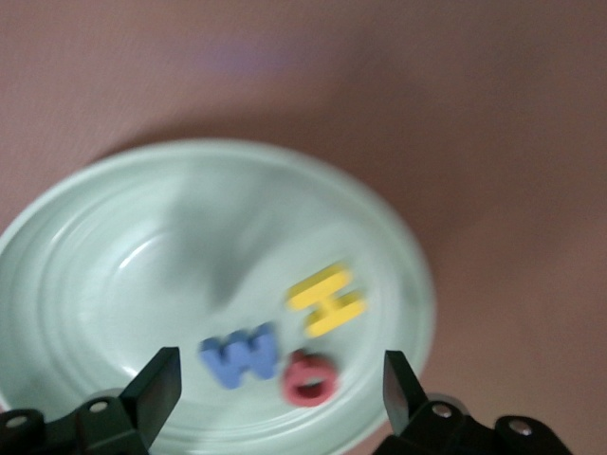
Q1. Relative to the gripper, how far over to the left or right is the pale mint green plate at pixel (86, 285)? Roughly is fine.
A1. 9 centimetres left.

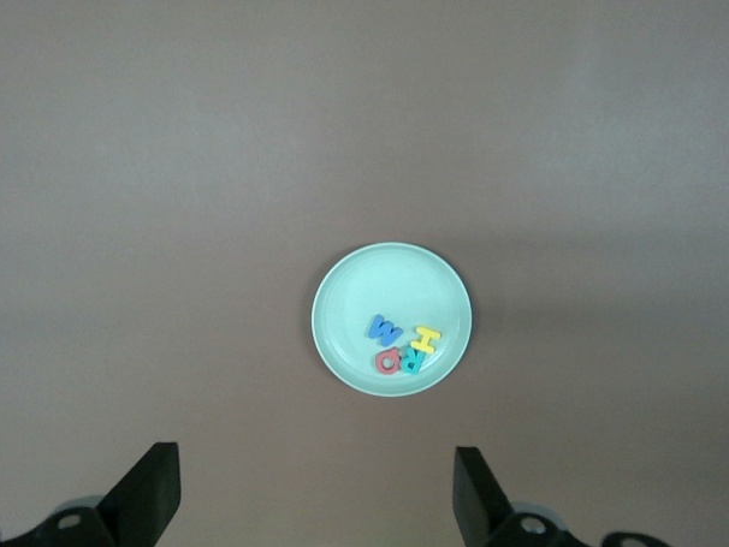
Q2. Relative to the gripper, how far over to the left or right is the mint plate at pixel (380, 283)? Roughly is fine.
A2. 5 centimetres right.

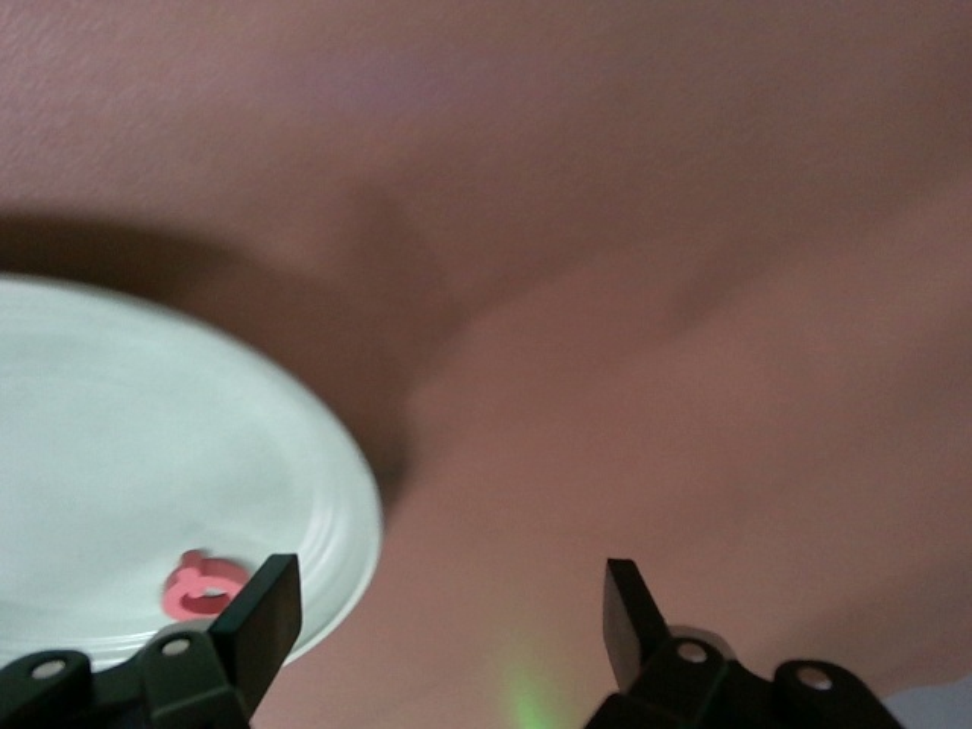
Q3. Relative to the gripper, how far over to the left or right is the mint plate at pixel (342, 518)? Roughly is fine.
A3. 5 centimetres left.

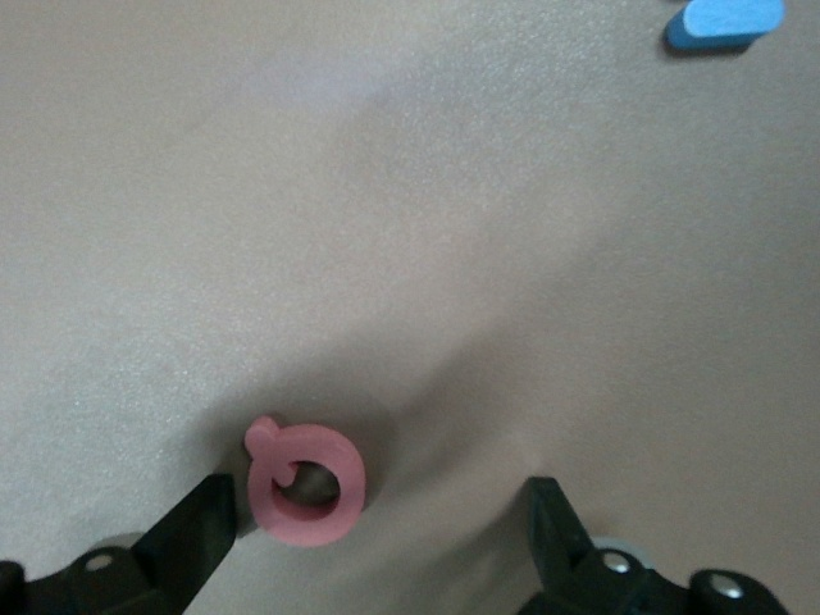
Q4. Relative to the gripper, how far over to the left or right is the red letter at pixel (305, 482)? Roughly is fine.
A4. 2 centimetres left.

